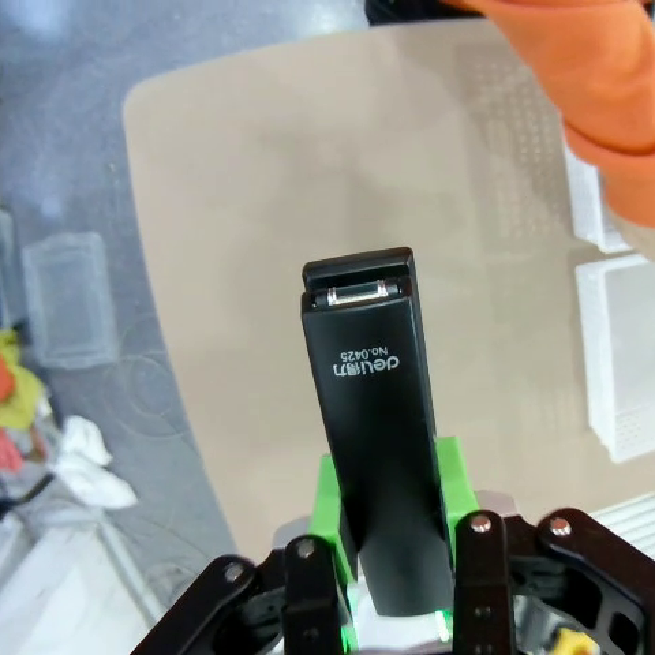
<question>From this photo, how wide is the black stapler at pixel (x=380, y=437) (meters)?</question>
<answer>0.026 meters.</answer>
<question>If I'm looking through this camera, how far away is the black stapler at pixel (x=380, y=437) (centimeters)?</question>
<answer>11.8 centimeters.</answer>
